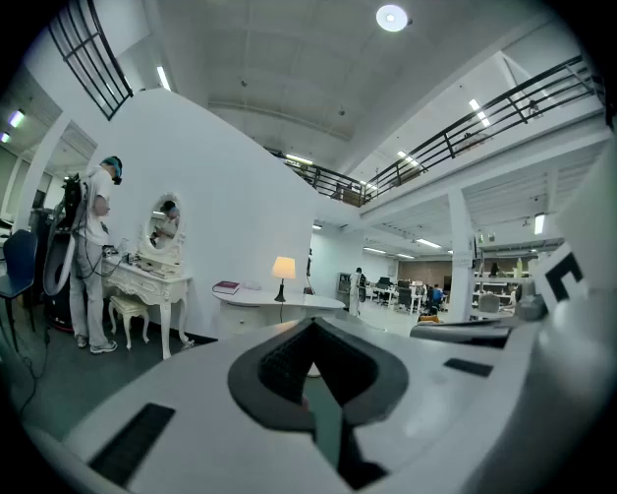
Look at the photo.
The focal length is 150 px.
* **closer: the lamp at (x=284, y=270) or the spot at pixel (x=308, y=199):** the lamp at (x=284, y=270)
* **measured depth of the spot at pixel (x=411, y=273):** 6.10 m
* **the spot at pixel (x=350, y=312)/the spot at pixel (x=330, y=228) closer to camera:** the spot at pixel (x=350, y=312)
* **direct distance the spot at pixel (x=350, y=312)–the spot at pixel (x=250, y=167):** 4.34 m
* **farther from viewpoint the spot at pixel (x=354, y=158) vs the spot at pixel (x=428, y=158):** the spot at pixel (x=354, y=158)
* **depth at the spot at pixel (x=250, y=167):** 1.60 m
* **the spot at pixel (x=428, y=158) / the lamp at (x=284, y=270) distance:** 3.86 m
